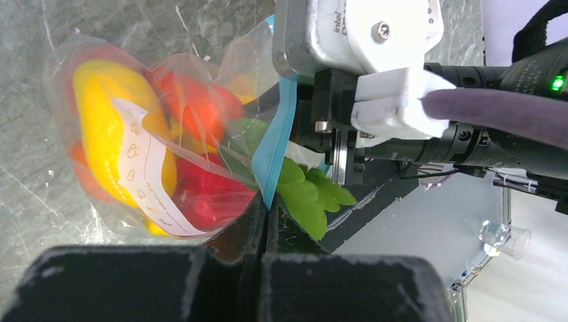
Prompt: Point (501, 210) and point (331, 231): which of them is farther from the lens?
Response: point (501, 210)

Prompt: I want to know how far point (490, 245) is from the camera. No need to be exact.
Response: 814 mm

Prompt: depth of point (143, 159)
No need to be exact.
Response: 215 mm

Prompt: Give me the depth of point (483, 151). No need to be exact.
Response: 154 mm

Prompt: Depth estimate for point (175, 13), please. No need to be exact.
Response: 318 mm

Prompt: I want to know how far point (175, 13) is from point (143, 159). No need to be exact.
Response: 194 mm

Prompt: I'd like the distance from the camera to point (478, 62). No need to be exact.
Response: 641 mm

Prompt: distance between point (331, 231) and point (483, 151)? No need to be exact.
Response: 374 mm

